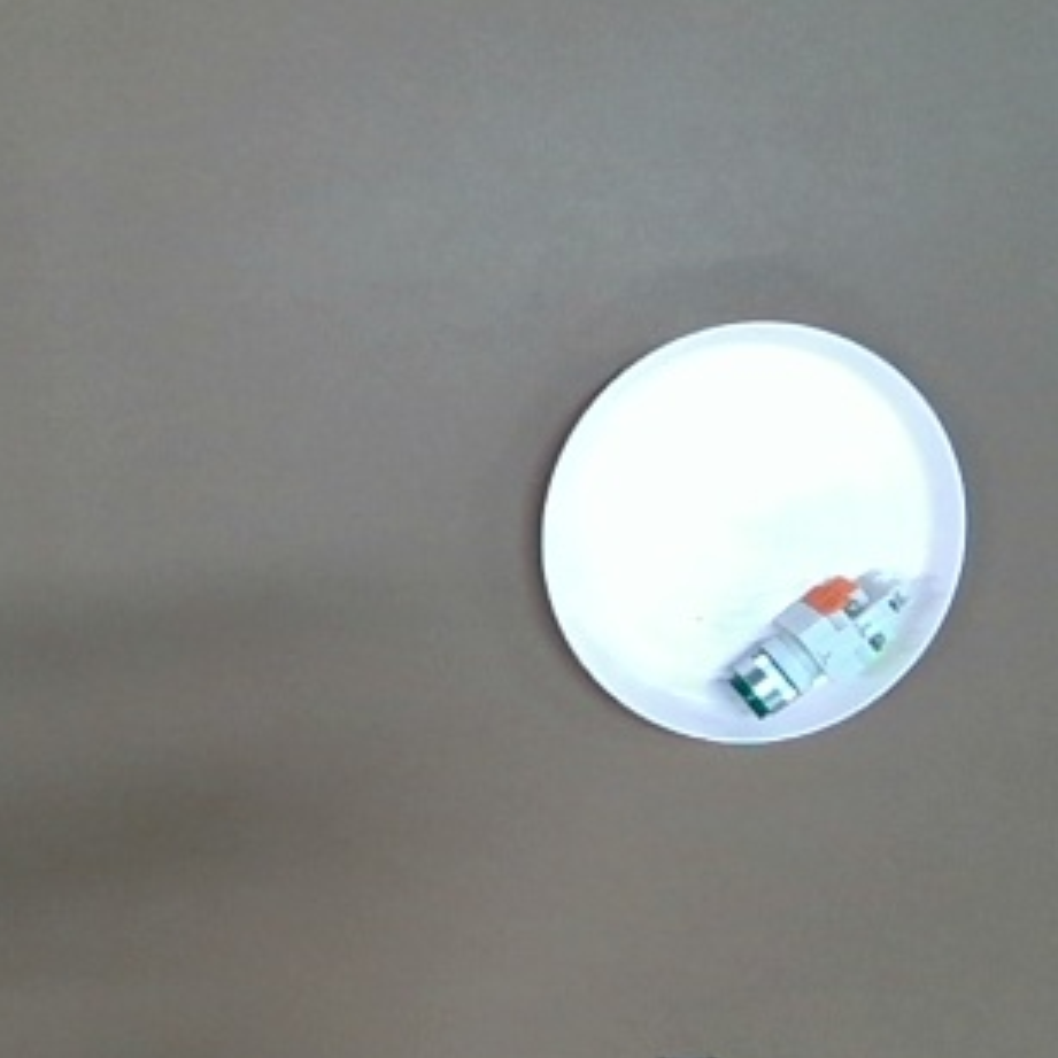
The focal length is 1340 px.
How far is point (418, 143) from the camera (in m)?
0.572
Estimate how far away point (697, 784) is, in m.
0.616
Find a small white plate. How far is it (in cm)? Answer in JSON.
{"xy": [763, 460], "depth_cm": 58.9}
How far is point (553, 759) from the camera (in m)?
0.615
